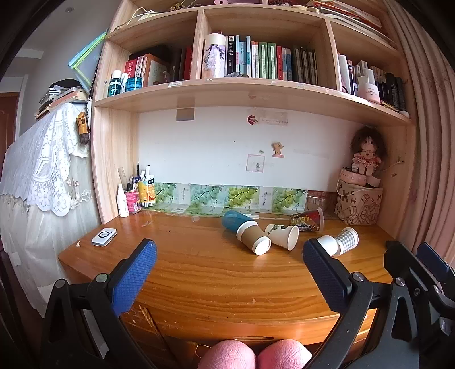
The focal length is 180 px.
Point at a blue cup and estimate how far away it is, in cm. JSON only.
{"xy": [235, 221], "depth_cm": 53.7}
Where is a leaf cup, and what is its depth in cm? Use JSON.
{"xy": [283, 236], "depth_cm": 44.2}
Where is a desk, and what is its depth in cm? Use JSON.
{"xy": [216, 287], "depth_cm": 32.7}
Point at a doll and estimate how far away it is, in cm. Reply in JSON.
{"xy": [367, 153], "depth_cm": 55.1}
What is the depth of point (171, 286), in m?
0.317
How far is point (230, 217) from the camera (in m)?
0.553
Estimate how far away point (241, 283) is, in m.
0.340
